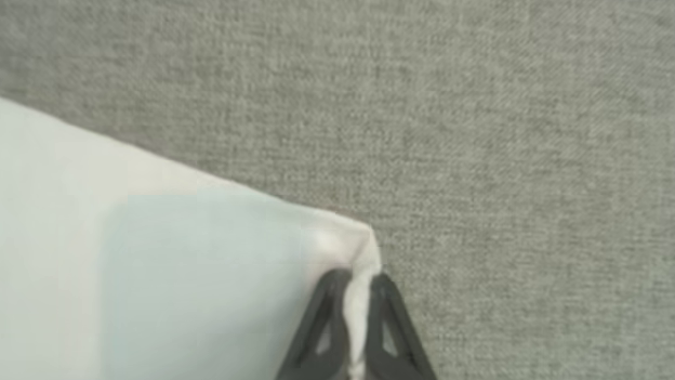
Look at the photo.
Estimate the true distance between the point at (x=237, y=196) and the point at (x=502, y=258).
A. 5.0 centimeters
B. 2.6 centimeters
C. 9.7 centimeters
A.

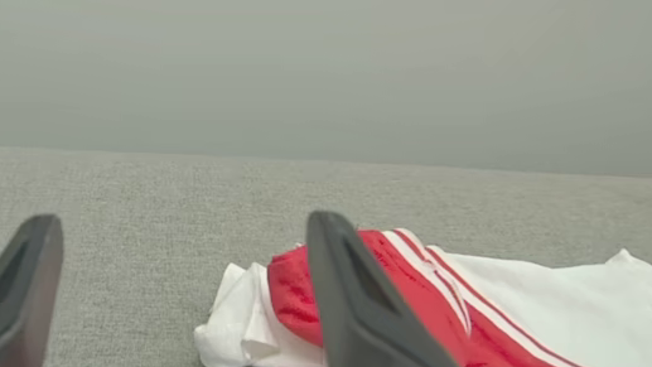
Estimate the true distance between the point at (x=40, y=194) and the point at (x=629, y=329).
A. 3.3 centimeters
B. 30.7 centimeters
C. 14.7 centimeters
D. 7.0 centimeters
B.

